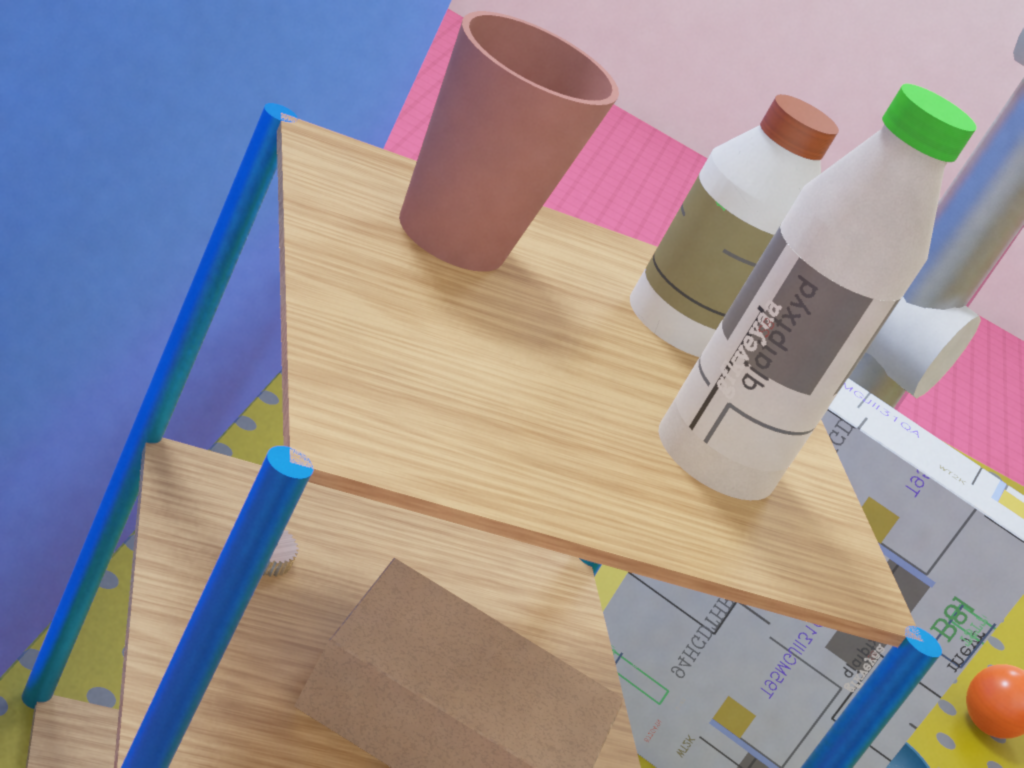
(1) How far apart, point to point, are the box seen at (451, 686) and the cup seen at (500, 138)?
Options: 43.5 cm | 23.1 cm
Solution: 23.1 cm
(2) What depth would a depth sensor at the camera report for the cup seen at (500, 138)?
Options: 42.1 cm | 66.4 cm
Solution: 66.4 cm
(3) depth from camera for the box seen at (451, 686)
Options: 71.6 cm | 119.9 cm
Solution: 71.6 cm
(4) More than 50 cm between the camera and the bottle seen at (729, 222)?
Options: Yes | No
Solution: Yes
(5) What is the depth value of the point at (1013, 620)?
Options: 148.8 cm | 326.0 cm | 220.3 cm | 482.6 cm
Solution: 148.8 cm
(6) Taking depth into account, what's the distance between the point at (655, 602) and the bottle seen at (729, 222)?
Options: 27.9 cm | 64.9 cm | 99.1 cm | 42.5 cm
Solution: 42.5 cm
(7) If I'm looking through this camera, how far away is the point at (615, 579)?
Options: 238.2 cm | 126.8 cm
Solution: 126.8 cm
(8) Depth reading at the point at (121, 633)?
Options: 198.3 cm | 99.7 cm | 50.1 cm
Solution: 99.7 cm
